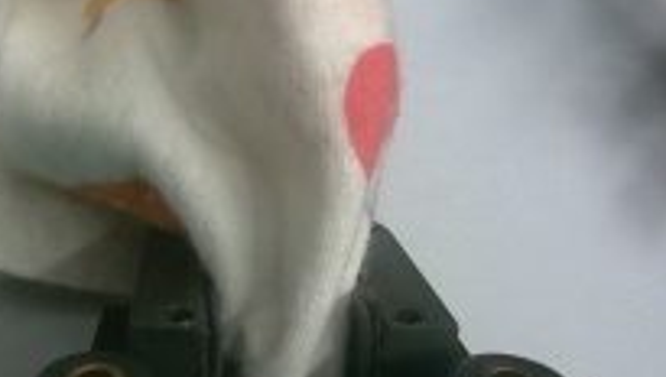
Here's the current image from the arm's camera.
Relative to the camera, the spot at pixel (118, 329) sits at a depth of 8.1 cm.
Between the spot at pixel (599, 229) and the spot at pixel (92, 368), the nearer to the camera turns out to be the spot at pixel (92, 368).
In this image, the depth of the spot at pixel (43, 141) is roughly 8.5 cm.
